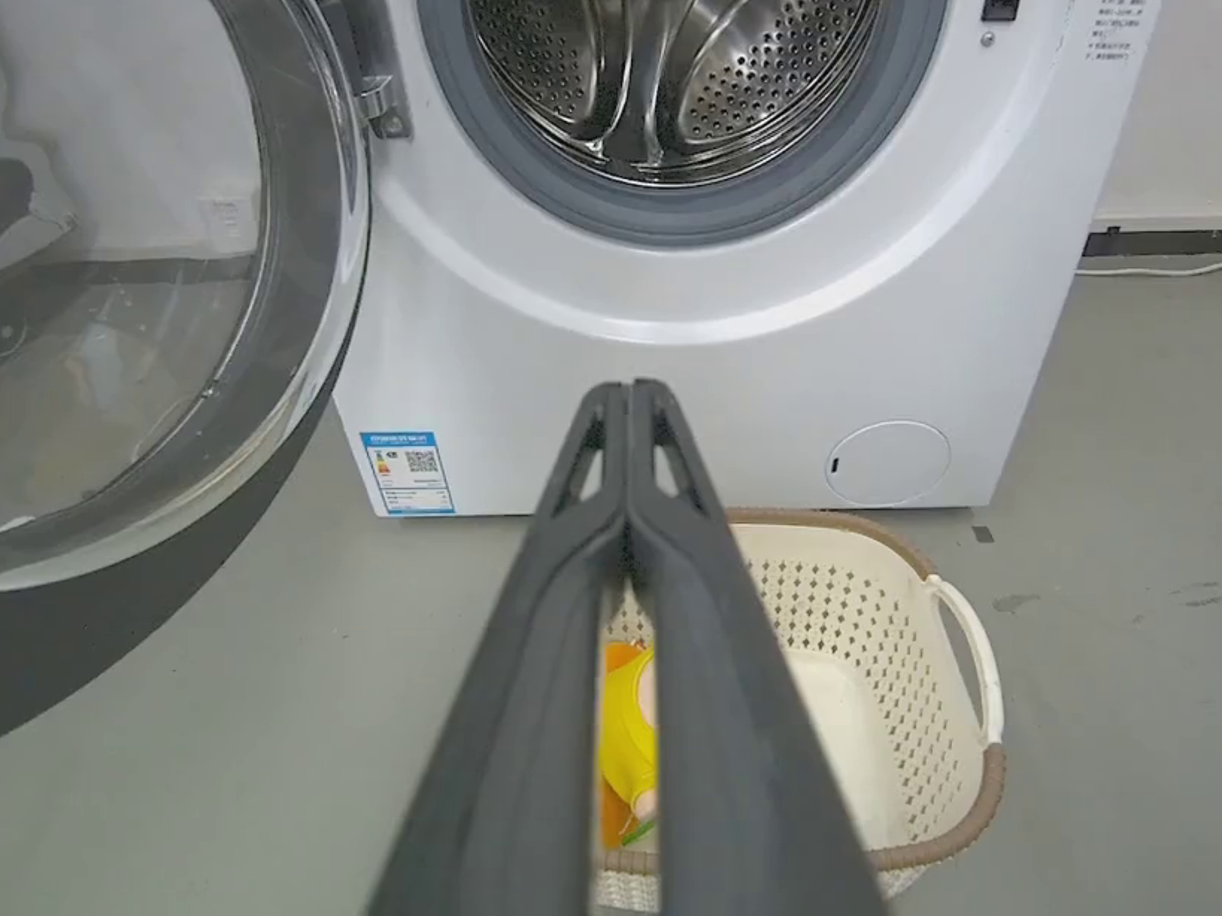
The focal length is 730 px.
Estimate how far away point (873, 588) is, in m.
0.550
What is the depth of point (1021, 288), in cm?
55.9
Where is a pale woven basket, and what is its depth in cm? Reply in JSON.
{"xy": [855, 597], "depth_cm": 56.5}
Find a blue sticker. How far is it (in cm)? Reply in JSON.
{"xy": [405, 455], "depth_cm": 67.3}
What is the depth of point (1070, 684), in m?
0.590
